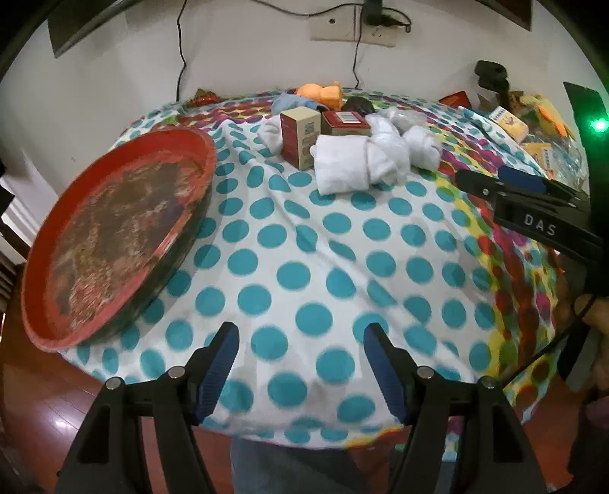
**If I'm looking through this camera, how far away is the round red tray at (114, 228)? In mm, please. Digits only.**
209

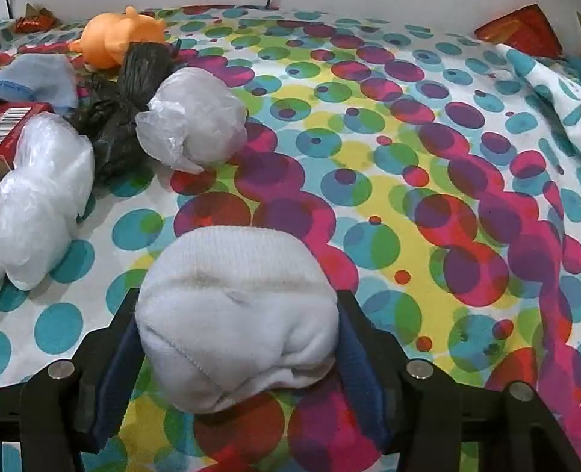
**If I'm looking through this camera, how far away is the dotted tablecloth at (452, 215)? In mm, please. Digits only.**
163

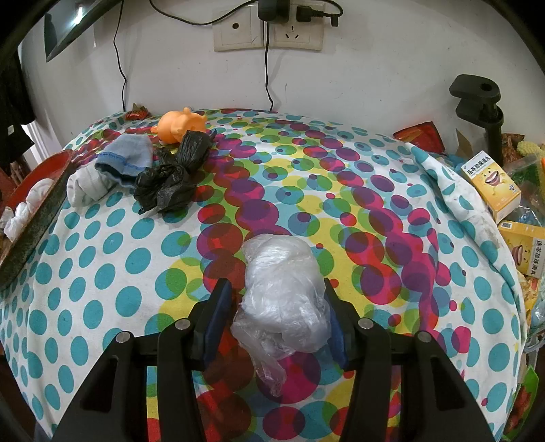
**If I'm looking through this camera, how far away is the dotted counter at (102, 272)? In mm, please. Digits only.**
129

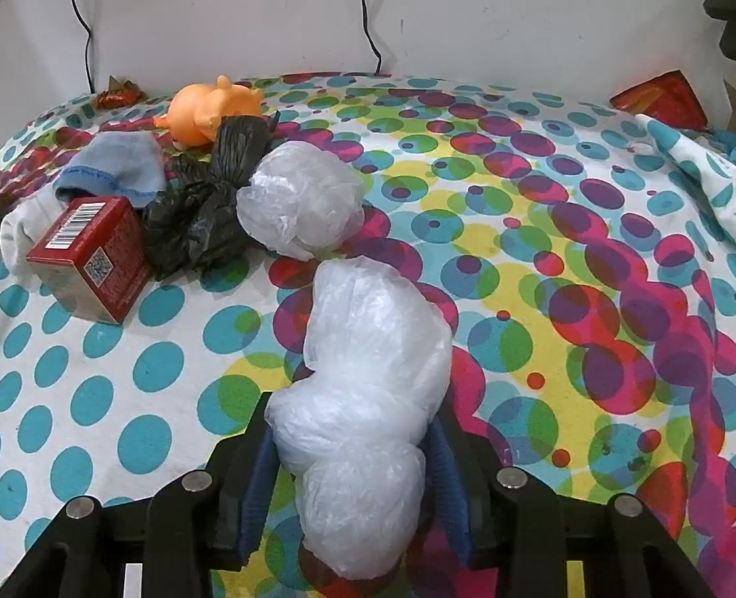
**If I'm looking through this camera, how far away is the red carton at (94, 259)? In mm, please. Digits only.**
143

